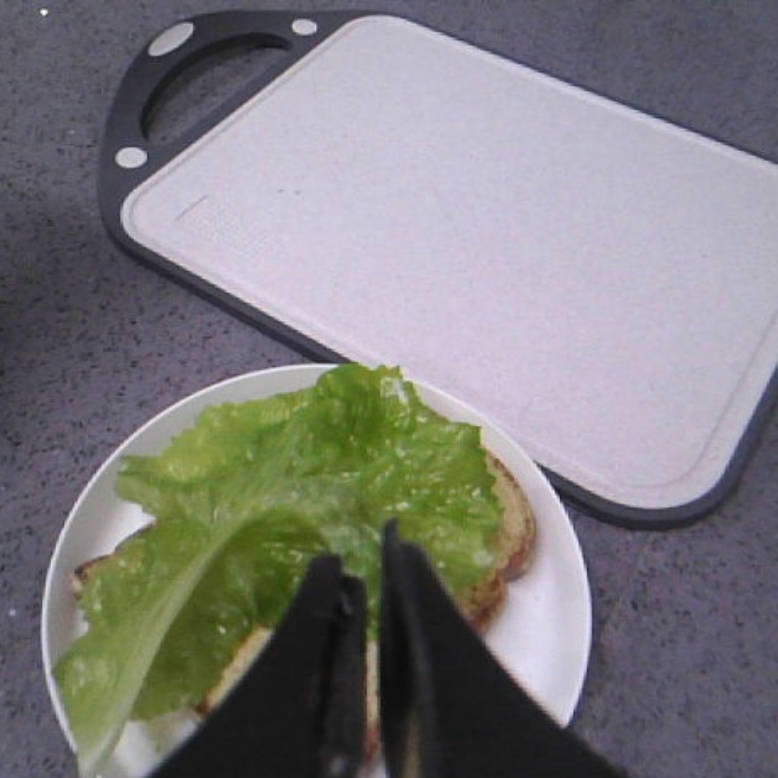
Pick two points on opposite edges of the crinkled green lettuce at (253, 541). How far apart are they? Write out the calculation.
Real size ≈ 14.0 cm
Endpoints: (90, 624), (477, 428)
Size in the image = √((477 − 90)² + (624 − 428)²) = 434 px
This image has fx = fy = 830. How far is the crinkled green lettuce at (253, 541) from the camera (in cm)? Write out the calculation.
Depth = focal length × real size / size in the image = 830 × 14.0 / 434 = 26.8 cm
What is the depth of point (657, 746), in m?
0.277
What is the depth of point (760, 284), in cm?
39.5
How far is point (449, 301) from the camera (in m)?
0.384
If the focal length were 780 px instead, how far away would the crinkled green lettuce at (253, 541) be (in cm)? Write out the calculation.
Depth = focal length × real size / size in the image = 780 × 14.0 / 434 = 25.2 cm
